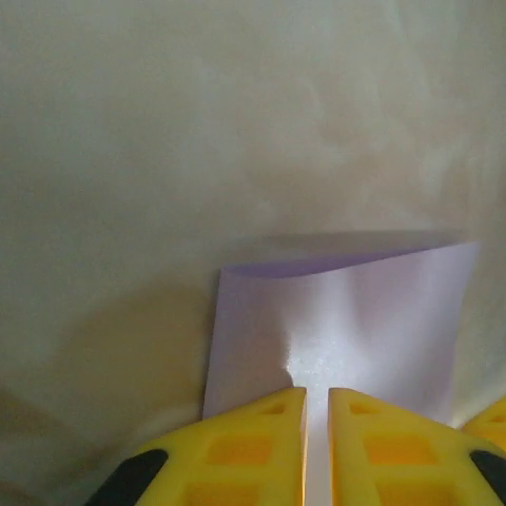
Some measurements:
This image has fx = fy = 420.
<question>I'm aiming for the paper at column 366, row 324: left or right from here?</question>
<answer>Aligning the TCP with the paper at column 366, row 324 requires a shift to the right.</answer>
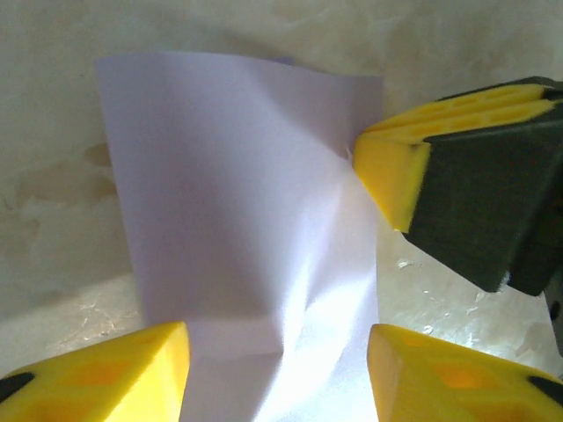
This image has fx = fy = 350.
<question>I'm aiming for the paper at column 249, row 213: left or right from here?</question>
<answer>Aligning the TCP with the paper at column 249, row 213 requires a shift to the left.</answer>
